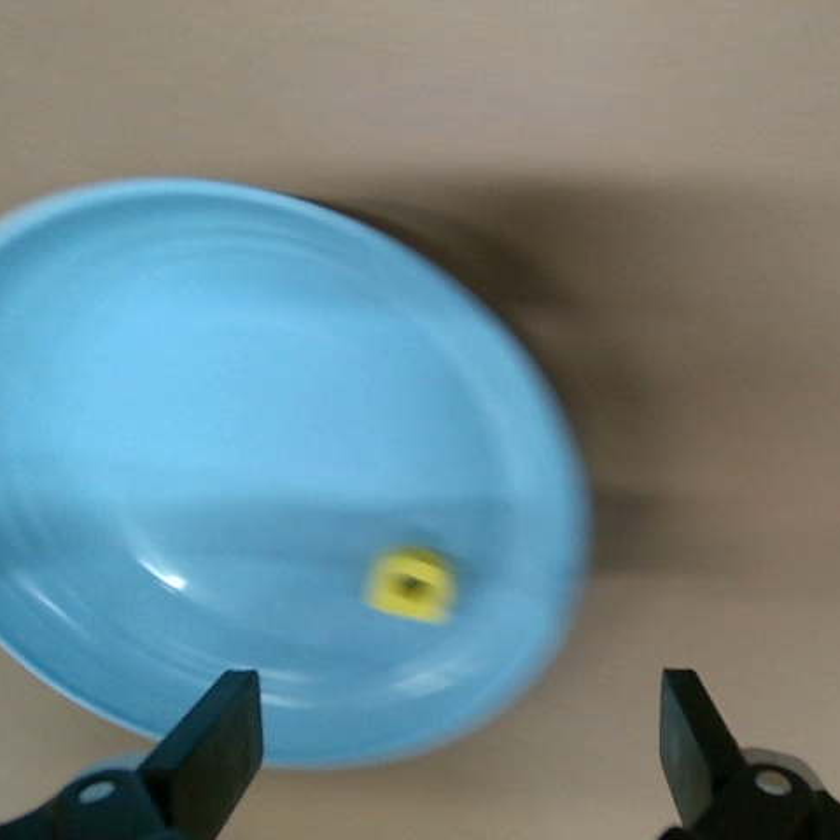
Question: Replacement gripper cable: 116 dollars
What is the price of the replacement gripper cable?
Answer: 116 dollars

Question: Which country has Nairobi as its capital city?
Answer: Kenya

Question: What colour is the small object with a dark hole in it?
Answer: The small object with a dark hole is yellow.

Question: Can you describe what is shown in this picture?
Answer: A small yellow block-like object with a dark hole sits on a shiny blue plate on a beige surface, with two black gripper fingers at the bottom of the view.

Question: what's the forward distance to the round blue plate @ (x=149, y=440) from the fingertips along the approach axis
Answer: 5.1 cm.

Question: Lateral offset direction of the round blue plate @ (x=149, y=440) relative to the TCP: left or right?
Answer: Left.

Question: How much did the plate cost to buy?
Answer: The photo doesn't show what the plate cost, so I can't tell.

